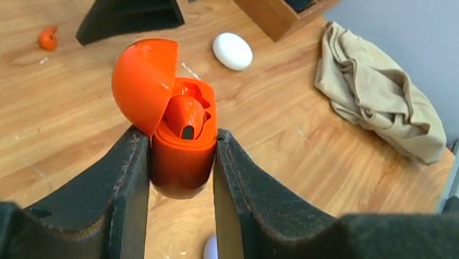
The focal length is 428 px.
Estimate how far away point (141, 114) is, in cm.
12.6
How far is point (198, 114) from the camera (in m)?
0.13
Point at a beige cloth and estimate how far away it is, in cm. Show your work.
Location: (373, 92)
Edges: (320, 57), (445, 135)
Span in the image = sqrt((445 - 320)^2 + (135 - 57)^2) = 147 px
True span ≈ 18.4 cm
Depth = focal length * true span / span in the image = 428 * 18.4 / 147 = 53.6 cm
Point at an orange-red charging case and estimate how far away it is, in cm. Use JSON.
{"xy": [182, 162], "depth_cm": 12.8}
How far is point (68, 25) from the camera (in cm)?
39.9
